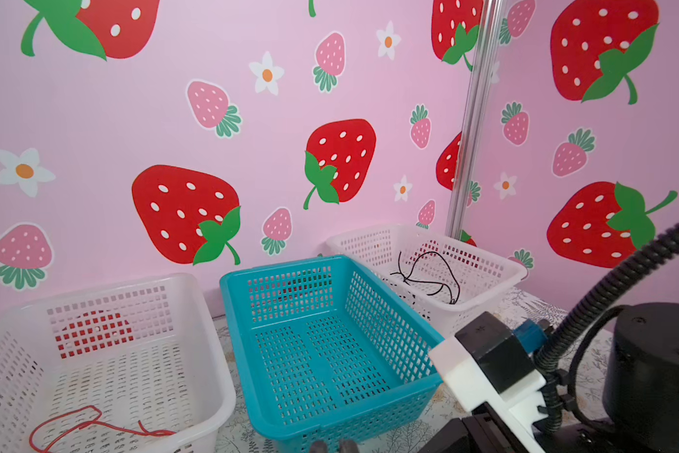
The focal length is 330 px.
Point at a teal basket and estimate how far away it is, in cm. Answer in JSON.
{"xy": [330, 342], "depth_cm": 59.3}
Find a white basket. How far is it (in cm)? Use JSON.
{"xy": [118, 347], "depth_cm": 55.5}
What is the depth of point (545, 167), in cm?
74.5
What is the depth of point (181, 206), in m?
0.586
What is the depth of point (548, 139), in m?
0.729
